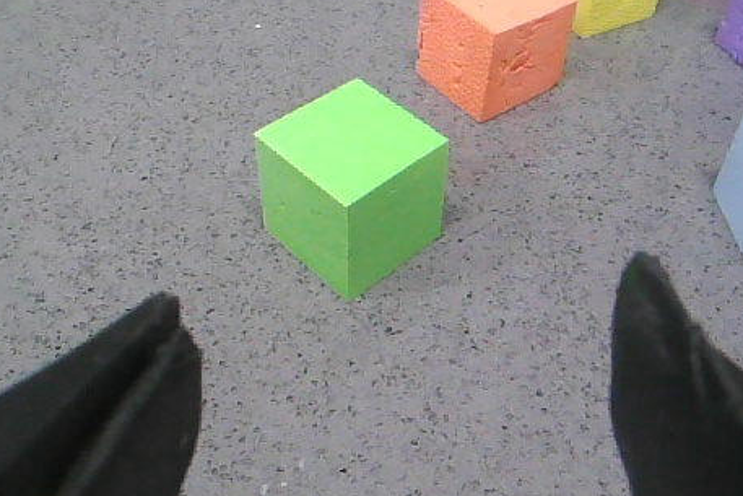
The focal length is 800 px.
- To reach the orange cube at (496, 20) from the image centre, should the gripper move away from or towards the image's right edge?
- towards
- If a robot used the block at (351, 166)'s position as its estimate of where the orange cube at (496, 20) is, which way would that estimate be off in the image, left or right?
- left
